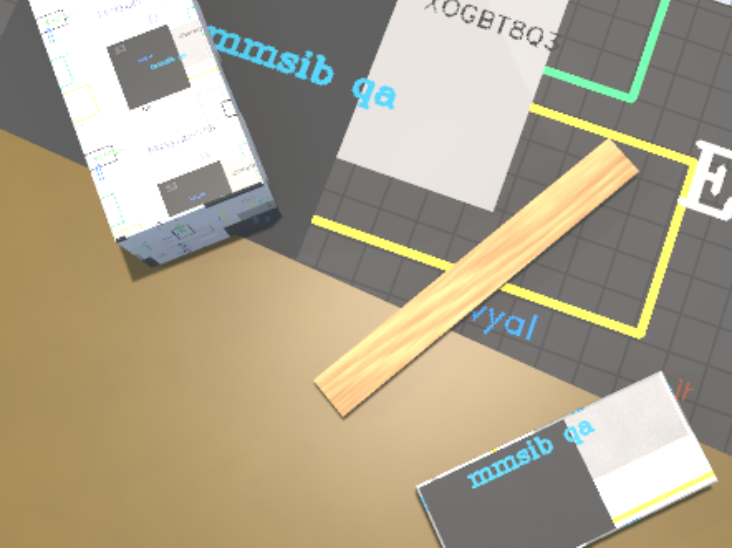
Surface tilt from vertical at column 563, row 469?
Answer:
90°
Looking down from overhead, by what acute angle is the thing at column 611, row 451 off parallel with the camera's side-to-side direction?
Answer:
24°
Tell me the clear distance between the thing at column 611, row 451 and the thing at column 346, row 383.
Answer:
0.036 meters
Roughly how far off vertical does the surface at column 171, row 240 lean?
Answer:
0°
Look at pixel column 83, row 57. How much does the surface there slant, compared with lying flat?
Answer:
0°
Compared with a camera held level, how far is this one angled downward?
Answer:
79°
